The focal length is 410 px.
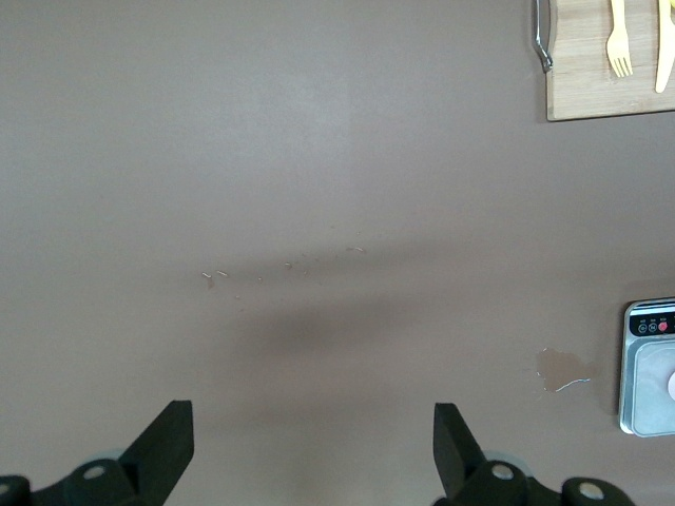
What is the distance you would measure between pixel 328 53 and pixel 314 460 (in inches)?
21.94

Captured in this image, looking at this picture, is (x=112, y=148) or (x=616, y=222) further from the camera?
(x=616, y=222)

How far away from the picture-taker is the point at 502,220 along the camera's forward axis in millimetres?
546

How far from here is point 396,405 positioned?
1.934 feet

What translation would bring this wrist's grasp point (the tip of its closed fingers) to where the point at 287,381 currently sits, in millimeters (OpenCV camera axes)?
(-65, 111, 408)

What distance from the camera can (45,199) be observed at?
0.507m

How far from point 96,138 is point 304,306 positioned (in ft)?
1.090

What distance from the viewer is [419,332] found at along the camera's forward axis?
57.0 cm

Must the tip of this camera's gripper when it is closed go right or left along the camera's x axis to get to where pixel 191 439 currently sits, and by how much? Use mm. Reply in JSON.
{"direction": "left", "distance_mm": 46}

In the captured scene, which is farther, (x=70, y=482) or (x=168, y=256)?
(x=168, y=256)

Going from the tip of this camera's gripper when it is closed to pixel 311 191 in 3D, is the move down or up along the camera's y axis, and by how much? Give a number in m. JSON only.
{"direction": "up", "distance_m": 0.147}

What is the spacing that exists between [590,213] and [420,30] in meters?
0.330

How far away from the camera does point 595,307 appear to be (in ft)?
1.895

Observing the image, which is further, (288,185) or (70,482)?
(288,185)

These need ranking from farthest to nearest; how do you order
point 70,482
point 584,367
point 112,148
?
point 584,367 > point 112,148 > point 70,482

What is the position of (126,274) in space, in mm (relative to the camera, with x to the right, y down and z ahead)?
(-281, 22, 531)

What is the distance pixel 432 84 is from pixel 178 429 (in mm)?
490

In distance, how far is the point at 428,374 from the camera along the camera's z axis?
58.3cm

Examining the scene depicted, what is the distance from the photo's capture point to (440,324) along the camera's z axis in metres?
0.569

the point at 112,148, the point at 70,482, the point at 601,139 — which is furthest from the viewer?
the point at 601,139

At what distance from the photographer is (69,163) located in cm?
50.0

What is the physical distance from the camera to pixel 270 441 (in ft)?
1.933

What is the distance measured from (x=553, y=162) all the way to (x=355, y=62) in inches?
11.30

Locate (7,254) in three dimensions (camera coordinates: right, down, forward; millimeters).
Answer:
(-425, -4, 517)

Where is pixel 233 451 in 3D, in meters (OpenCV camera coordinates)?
(-0.155, 0.281, 0.589)

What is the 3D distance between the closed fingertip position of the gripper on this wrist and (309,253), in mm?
383

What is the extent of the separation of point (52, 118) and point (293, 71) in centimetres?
29.7
